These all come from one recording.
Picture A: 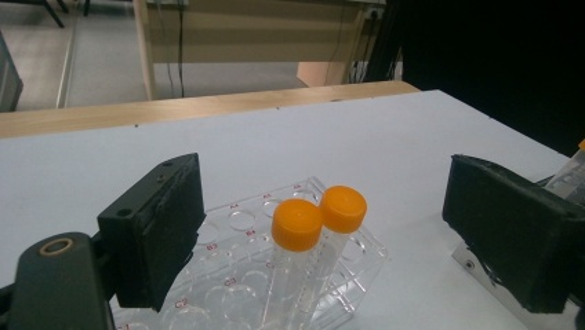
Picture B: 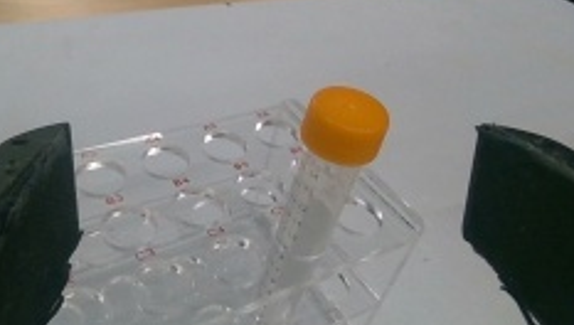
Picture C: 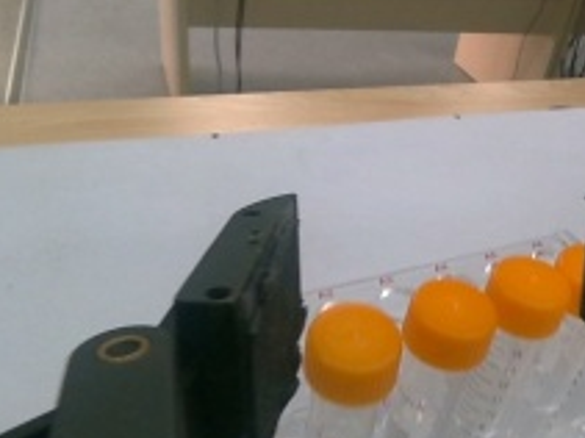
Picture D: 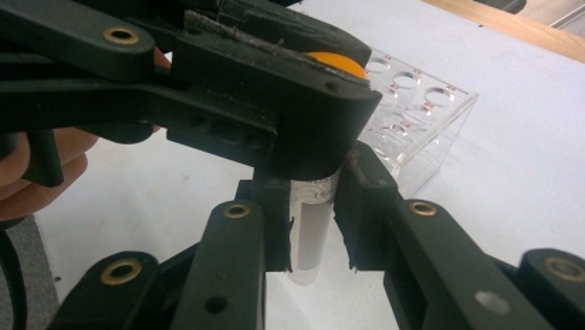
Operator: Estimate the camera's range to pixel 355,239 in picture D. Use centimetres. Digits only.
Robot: 9.5
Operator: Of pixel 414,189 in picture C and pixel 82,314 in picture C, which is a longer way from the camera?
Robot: pixel 414,189 in picture C
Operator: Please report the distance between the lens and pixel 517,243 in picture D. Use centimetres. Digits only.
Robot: 20.3
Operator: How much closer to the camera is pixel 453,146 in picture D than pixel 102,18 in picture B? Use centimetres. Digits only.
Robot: 13.8
